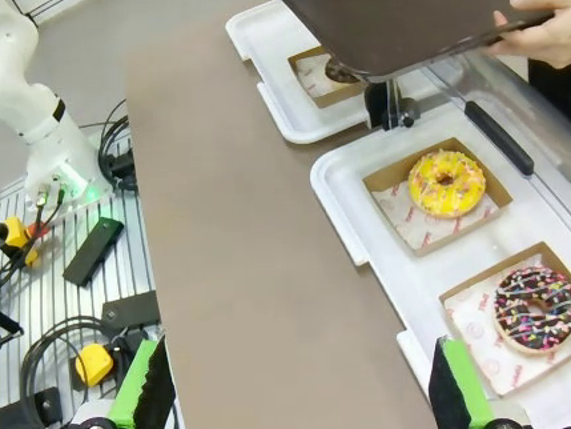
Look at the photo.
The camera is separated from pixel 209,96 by 85.8 cm.
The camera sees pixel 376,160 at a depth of 64.5 cm.
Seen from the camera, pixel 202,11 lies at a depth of 296.2 cm.
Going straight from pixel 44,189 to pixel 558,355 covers 97.7 cm.
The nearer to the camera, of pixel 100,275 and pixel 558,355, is pixel 558,355.
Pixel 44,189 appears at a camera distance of 95.2 cm.
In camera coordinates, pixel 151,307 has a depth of 77.6 cm.
